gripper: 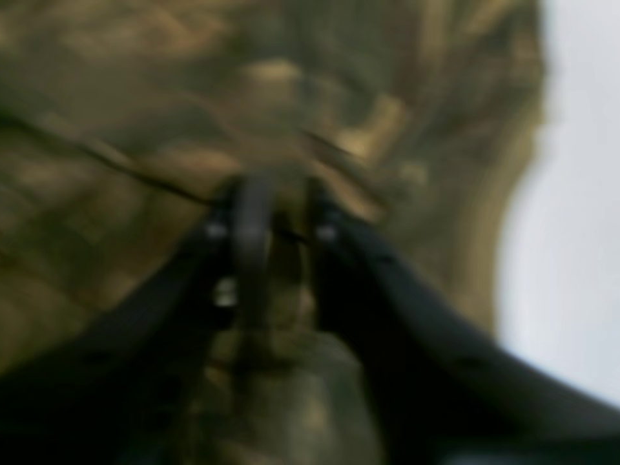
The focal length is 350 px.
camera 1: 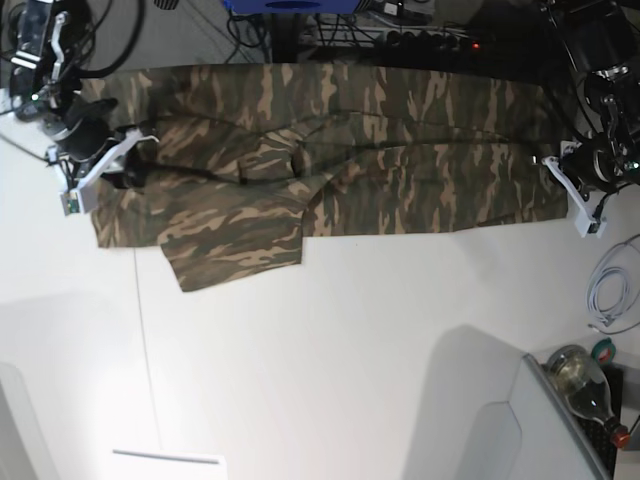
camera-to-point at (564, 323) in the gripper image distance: 146 millimetres
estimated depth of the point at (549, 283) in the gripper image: 147 millimetres
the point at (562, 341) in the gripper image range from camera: 147 millimetres
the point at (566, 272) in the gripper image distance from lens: 146 millimetres
